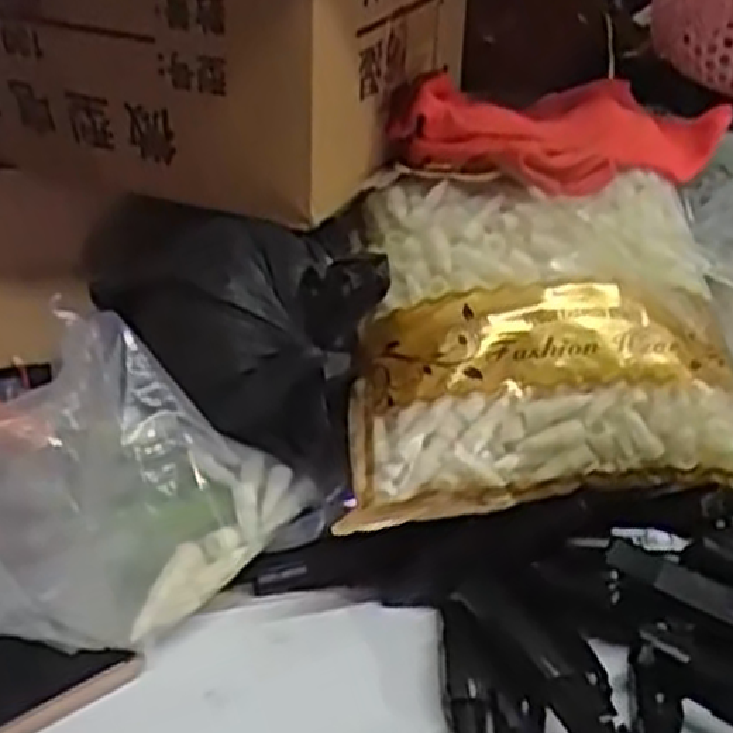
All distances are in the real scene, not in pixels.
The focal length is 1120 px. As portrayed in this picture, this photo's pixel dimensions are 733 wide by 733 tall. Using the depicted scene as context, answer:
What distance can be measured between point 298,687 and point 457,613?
0.319 ft

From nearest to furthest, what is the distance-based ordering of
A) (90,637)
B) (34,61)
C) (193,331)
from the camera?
(90,637)
(193,331)
(34,61)

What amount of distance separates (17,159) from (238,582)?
279 mm

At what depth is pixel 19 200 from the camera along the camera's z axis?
0.662 meters

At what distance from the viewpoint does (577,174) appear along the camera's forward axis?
606mm

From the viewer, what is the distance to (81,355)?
562 millimetres

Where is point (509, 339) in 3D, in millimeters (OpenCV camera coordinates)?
(73, -14, 569)

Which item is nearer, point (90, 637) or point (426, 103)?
point (90, 637)

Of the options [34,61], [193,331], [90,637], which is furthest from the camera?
[34,61]

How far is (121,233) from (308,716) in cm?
28.6

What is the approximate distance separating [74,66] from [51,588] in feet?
0.915

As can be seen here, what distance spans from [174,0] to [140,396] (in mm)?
197

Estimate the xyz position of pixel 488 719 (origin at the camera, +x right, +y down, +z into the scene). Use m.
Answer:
(0.059, 0.170, 0.536)

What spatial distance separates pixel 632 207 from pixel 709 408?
0.390 feet

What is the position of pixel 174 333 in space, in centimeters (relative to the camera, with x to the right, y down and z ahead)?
(-9.9, -1.7, 58.2)

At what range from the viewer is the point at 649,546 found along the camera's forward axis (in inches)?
23.83

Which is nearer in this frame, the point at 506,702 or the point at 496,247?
the point at 506,702

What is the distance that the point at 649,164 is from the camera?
2.140 feet

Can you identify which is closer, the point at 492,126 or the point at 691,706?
the point at 691,706

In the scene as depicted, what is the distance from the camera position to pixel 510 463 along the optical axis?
1.873 feet

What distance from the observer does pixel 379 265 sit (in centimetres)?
56.2

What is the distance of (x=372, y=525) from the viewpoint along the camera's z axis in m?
0.575

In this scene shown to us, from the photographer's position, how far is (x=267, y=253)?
0.581 metres
